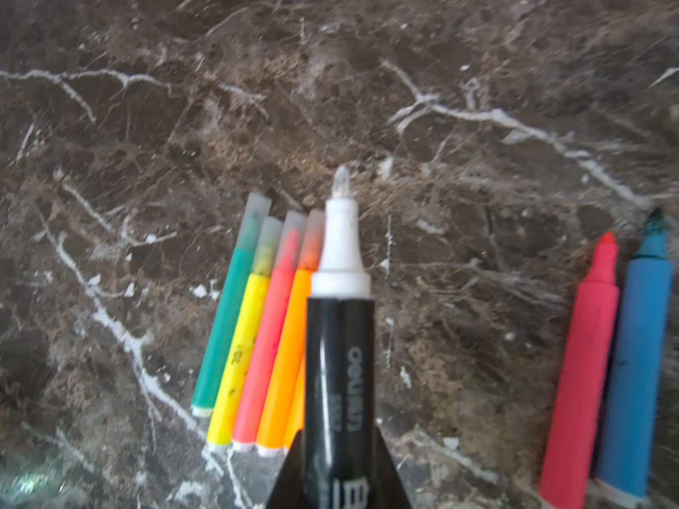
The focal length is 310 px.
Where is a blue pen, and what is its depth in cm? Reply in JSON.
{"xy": [631, 398], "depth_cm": 12.9}
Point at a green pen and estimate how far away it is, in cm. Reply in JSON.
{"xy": [258, 205], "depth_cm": 20.2}
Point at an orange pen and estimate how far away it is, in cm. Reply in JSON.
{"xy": [291, 345], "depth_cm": 17.4}
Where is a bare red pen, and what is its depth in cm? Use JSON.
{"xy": [561, 485], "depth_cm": 12.8}
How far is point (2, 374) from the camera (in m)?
0.25
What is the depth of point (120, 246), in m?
0.24
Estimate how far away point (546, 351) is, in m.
0.15
